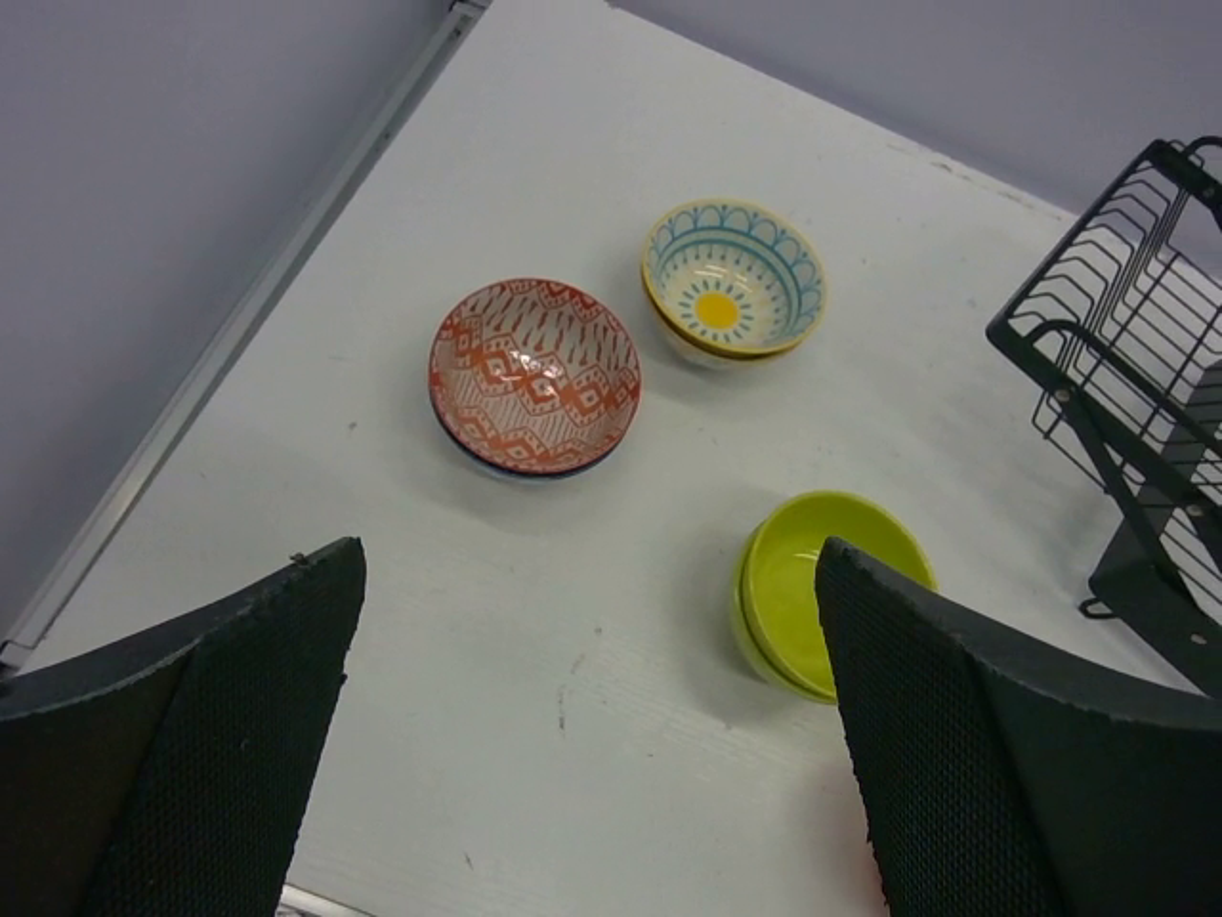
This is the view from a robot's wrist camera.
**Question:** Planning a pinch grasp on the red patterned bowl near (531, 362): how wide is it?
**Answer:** 0.117 metres.

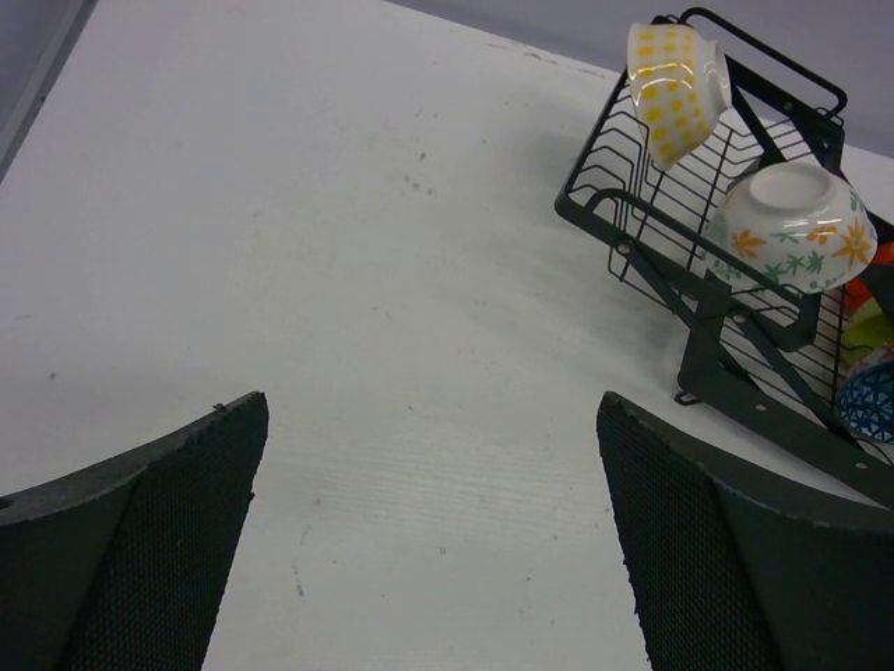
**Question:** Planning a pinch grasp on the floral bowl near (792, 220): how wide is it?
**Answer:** 0.106 metres.

